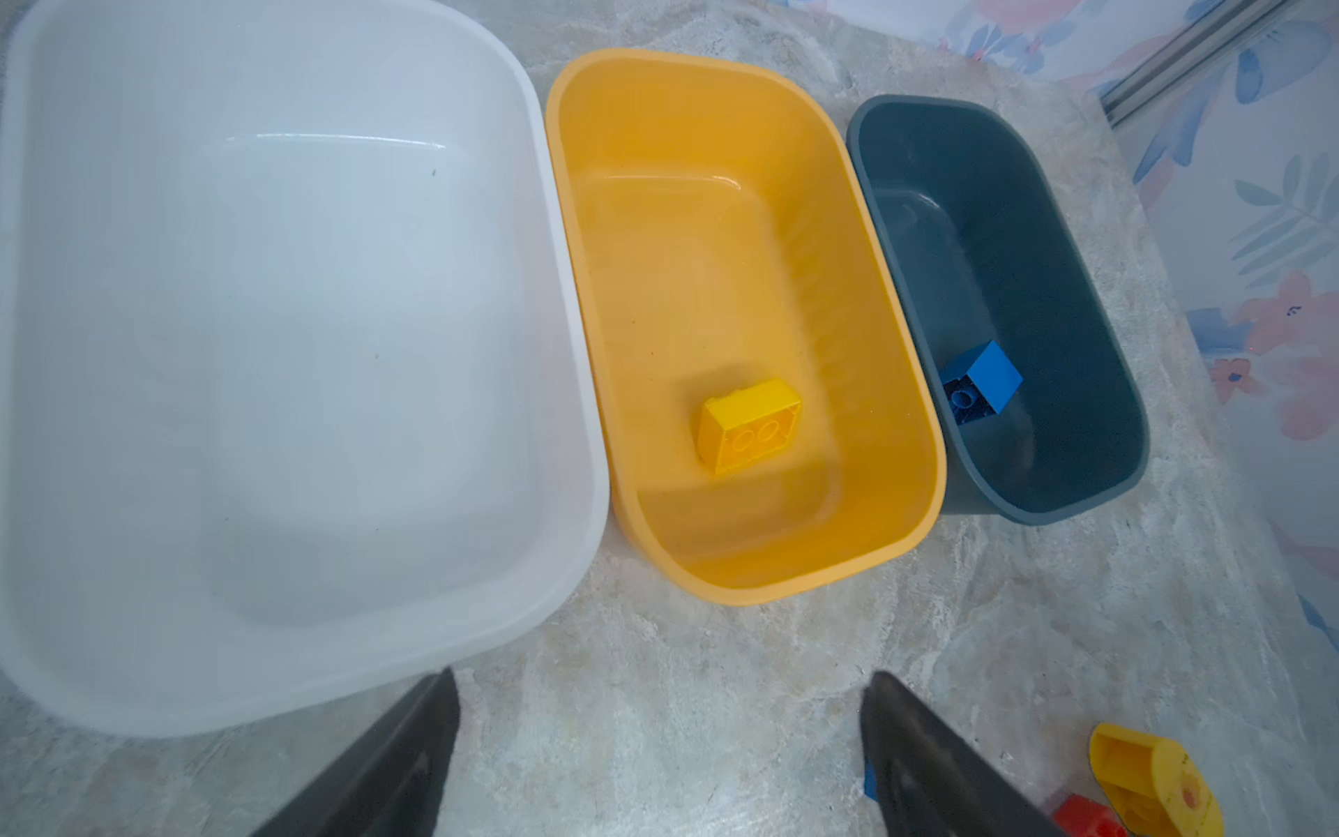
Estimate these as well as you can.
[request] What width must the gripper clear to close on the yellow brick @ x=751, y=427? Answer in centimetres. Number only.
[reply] 4.0
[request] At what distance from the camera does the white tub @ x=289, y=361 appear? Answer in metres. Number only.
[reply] 0.203
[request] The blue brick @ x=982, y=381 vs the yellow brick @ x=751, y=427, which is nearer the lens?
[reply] yellow brick
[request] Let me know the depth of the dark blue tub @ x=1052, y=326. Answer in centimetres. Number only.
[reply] 31.6
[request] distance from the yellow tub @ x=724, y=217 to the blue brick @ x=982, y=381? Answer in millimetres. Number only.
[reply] 188
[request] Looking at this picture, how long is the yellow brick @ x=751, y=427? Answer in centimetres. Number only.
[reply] 5.7
